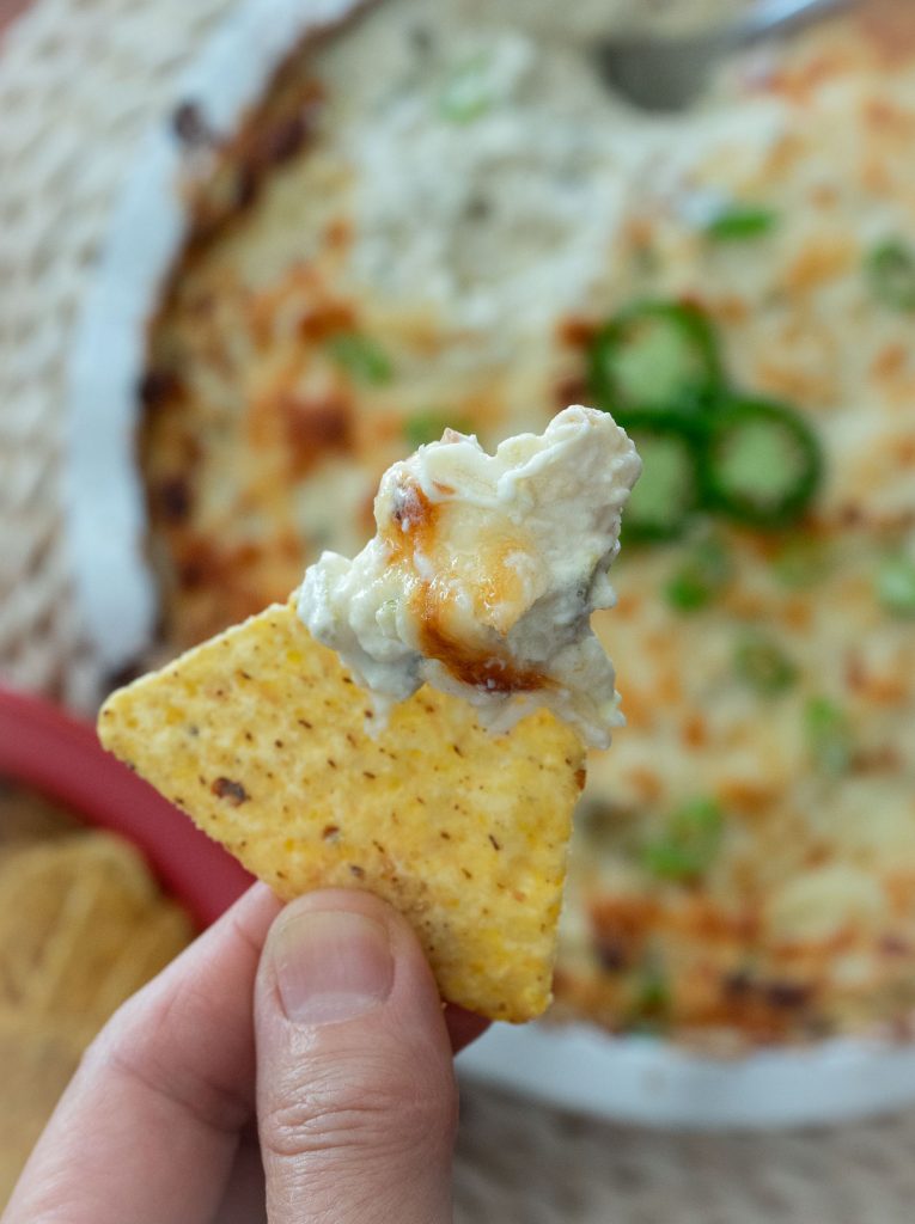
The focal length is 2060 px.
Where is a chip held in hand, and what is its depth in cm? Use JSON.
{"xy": [394, 762], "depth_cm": 22.3}
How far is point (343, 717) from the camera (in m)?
0.22
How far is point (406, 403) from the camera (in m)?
0.33
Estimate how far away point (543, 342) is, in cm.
32.6
